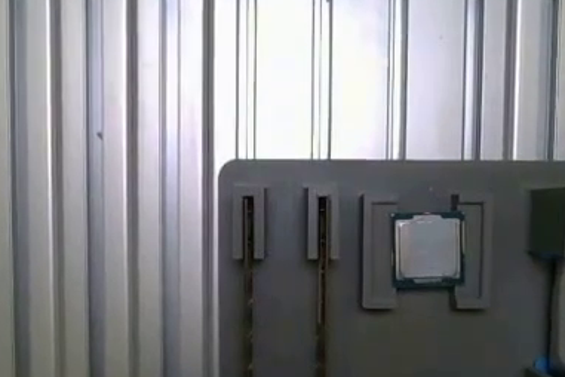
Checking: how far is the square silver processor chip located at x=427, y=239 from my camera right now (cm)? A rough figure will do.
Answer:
29cm
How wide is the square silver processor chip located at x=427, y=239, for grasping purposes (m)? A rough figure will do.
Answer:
0.03m
